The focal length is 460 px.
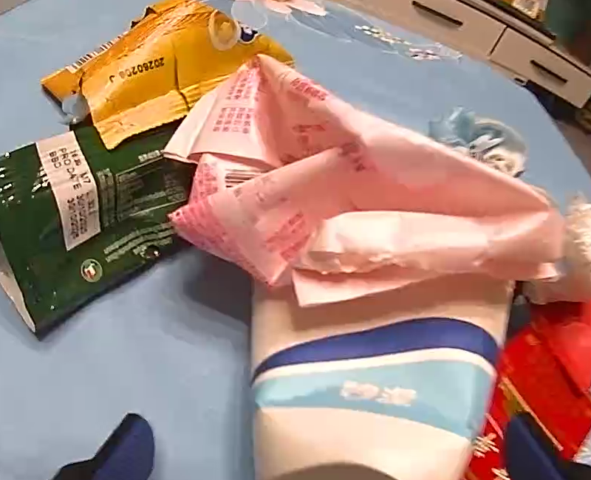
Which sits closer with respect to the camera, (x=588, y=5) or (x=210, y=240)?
(x=210, y=240)

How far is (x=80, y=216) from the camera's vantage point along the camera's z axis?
13.5 centimetres

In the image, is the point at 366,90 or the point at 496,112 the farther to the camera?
the point at 496,112

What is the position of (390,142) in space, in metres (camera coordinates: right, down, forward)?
(0.024, -0.025, 0.112)

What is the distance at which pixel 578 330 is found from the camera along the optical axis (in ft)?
0.563

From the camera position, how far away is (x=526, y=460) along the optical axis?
3.44 inches

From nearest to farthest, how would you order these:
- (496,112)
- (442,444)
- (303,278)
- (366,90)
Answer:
(442,444) → (303,278) → (366,90) → (496,112)

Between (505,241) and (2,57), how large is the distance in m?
0.309

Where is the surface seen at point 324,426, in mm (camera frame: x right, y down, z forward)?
(6, 42, 96)

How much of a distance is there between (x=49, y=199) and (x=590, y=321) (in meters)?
0.221

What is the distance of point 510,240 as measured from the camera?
0.355ft

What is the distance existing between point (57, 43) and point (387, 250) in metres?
0.285

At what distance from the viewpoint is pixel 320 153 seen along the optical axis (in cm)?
11.8

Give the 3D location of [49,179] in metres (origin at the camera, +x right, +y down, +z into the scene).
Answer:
(-0.075, -0.020, 0.125)

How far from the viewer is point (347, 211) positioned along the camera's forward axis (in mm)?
120

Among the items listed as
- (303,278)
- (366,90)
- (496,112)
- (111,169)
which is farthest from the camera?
(496,112)

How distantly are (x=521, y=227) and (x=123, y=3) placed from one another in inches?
14.59

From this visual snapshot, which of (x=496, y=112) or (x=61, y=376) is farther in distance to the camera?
(x=496, y=112)

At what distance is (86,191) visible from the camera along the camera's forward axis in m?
0.134

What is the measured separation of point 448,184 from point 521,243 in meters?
0.025

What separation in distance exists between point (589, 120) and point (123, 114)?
2.564m

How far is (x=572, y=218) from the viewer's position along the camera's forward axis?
156mm

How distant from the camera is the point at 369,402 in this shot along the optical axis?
99mm
